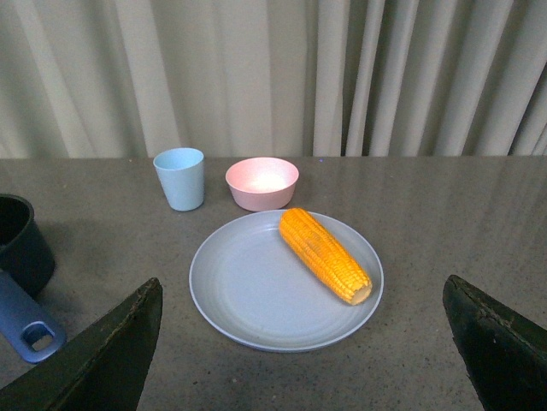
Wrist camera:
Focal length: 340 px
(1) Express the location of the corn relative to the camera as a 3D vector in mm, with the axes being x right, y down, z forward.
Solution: [59, 51, 394]
